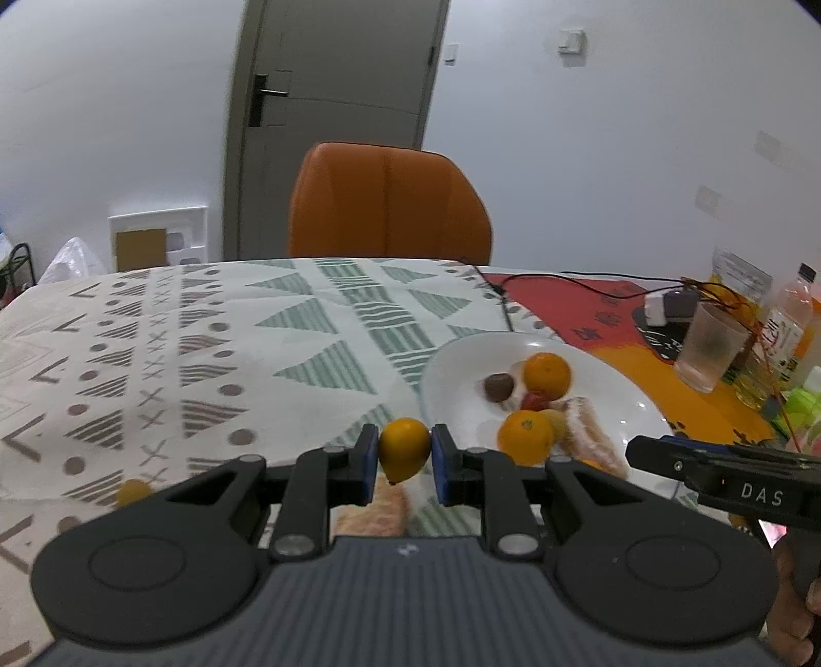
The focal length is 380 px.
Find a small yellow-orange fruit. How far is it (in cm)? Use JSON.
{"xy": [404, 452], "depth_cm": 13.0}
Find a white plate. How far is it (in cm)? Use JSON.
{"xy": [462, 359], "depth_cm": 30.2}
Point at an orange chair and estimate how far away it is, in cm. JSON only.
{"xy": [390, 206], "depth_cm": 80.0}
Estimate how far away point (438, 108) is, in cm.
148.2
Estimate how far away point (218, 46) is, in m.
1.037
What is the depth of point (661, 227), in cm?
71.7
